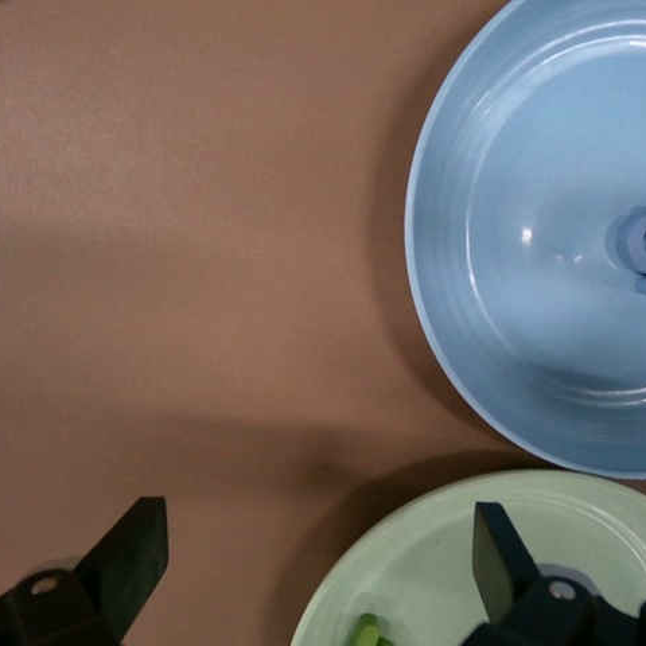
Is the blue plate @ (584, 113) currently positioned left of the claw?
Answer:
no
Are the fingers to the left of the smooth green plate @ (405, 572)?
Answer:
yes
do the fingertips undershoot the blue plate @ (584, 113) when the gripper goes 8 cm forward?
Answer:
no
